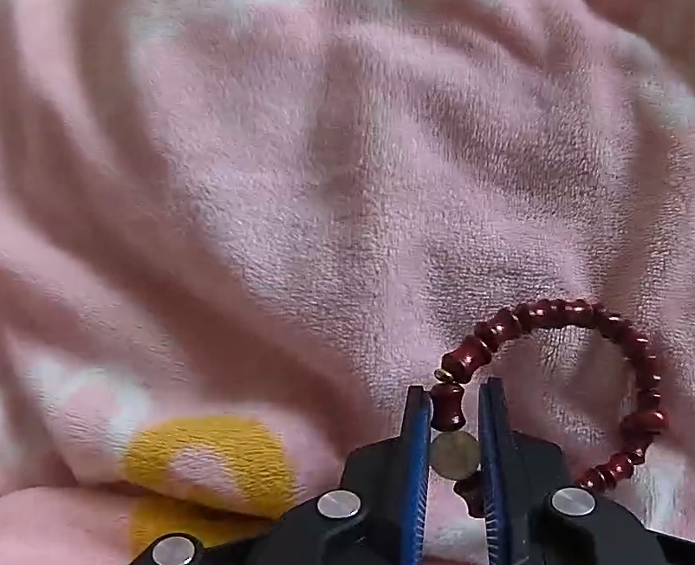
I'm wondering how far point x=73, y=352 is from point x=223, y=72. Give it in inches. 4.5 inches
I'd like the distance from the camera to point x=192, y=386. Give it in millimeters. 166 millimeters
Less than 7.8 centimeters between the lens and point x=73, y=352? no
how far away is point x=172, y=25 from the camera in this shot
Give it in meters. 0.191 meters
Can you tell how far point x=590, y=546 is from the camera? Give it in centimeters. 6.0 centimeters
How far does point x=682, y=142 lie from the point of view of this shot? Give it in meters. 0.151 meters
